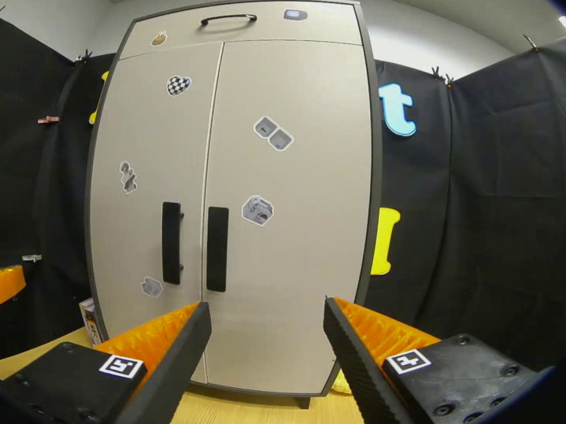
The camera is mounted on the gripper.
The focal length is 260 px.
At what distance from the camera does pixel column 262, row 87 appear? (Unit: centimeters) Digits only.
34.9
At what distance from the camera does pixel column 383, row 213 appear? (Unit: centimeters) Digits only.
95.4
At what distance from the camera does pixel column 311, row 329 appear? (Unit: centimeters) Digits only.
37.7
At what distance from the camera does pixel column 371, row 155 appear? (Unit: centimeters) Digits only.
35.4
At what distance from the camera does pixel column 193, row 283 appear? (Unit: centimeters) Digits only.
37.9
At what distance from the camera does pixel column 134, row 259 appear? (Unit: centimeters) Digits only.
38.3
